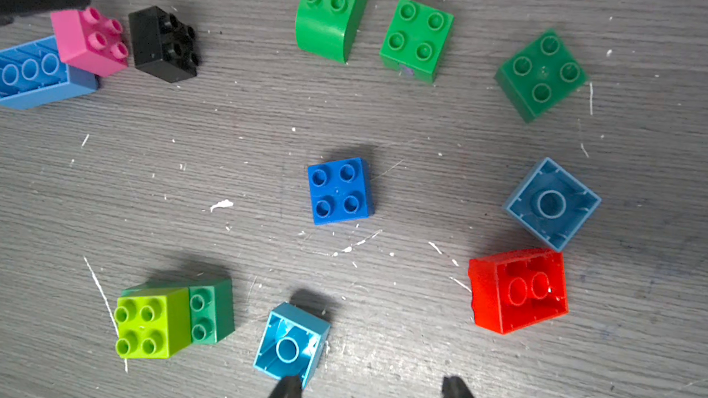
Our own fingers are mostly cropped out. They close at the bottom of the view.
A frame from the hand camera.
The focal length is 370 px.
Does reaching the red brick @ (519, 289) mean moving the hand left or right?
Right
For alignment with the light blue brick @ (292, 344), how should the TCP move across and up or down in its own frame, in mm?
50 millimeters to the left, 85 millimeters down
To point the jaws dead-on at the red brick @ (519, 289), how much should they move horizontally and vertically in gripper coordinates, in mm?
68 millimeters to the right, 38 millimeters down
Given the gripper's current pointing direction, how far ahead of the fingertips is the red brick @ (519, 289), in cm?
Approx. 7.9 centimeters
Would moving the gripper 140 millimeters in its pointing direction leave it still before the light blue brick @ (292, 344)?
Nope
